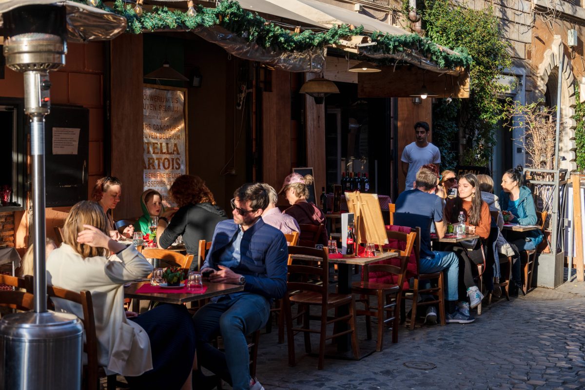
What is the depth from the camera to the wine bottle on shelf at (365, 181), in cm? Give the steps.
Edges: (365, 172), (365, 192)
Physical size parallel to the image plane ≈ 29.1 cm
Size in pixels = 192 - 172 = 20 px
Focal length ≈ 800 px
Distance from the camera = focal length · physical size / size in pixels = 800 · 29.1 / 20 = 1164.0 cm
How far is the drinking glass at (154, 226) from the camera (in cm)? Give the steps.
Edges: (154, 216), (152, 233)
Physical size parallel to the image plane ≈ 16.5 cm
Size in pixels = √((154 - 152)² + (233 - 216)²) = 17 px
Distance from the camera = focal length · physical size / size in pixels = 800 · 16.5 / 17 = 776.5 cm
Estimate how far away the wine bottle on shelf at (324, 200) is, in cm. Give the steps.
Edges: (322, 187), (326, 213)
Physical size parallel to the image plane ≈ 36.8 cm
Size in pixels = √((326 - 322)² + (213 - 187)²) = 26 px
Distance from the camera = focal length · physical size / size in pixels = 800 · 36.8 / 26 = 1132.3 cm
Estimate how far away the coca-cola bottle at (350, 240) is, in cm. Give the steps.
Edges: (351, 225), (349, 255)
Physical size parallel to the image plane ≈ 24.7 cm
Size in pixels = √((351 - 349)² + (255 - 225)²) = 30 px
Distance from the camera = focal length · physical size / size in pixels = 800 · 24.7 / 30 = 658.7 cm
